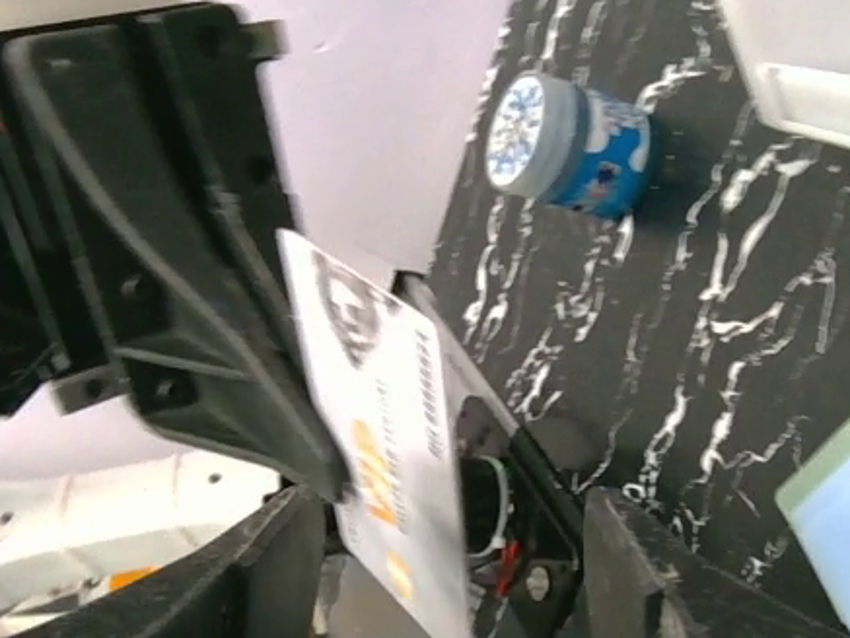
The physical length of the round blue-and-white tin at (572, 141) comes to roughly 9.2 centimetres.
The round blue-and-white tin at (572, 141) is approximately 6.1 centimetres in width.
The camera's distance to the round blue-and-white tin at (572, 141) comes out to 43.2 centimetres.
